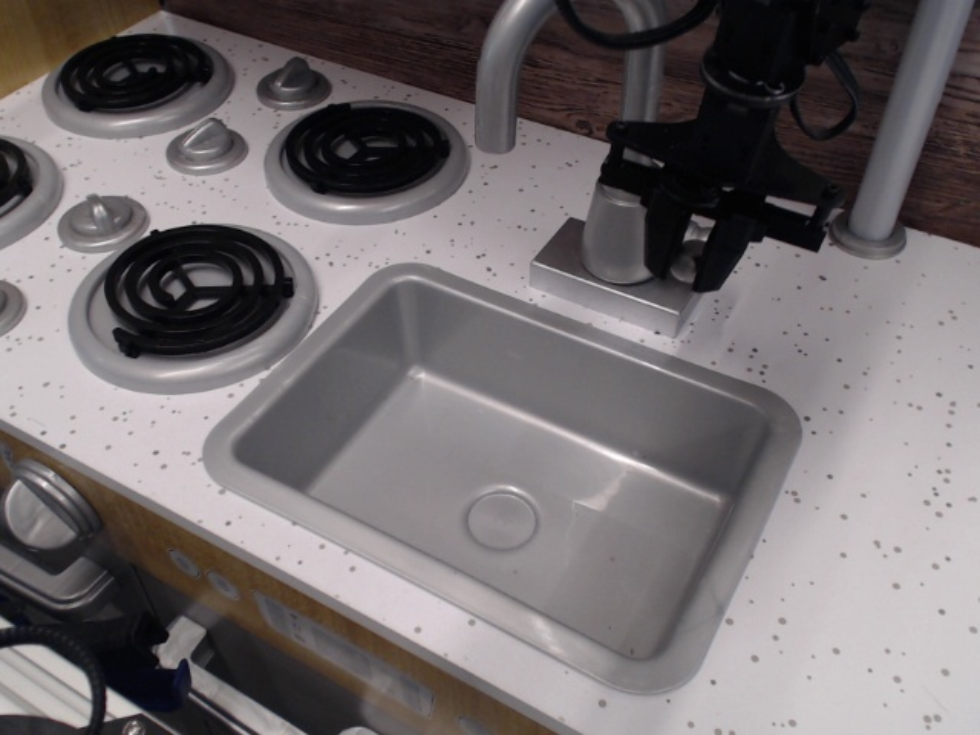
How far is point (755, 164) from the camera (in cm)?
37.5
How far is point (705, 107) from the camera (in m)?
0.367
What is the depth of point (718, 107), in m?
0.364
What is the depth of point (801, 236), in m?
0.396
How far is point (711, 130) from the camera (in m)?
0.373
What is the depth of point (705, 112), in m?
0.368
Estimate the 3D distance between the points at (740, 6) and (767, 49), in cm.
1.8
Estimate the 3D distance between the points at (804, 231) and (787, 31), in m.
0.093
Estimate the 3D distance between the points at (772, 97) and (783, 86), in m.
0.006
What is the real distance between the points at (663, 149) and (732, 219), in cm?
4.4
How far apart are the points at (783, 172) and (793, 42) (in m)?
0.063
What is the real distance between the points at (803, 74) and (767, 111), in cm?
1.9
